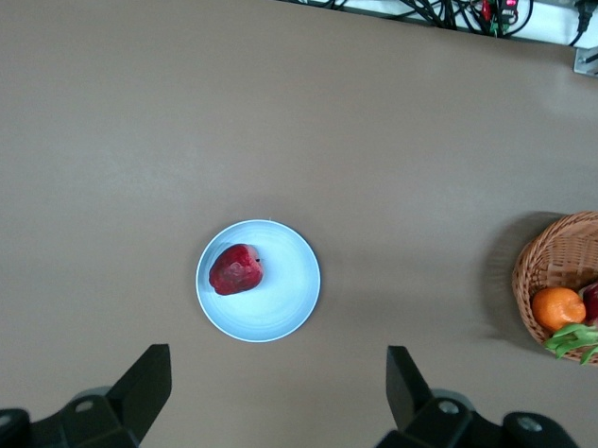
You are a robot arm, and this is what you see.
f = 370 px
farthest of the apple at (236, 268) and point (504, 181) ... point (504, 181)
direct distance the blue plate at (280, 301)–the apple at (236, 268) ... 11.1 cm
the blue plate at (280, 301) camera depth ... 60.3 cm
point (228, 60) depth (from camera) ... 59.8 cm
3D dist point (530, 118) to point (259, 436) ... 72.4 cm
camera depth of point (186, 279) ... 60.1 cm
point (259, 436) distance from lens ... 61.4 cm
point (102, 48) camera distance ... 58.4 cm
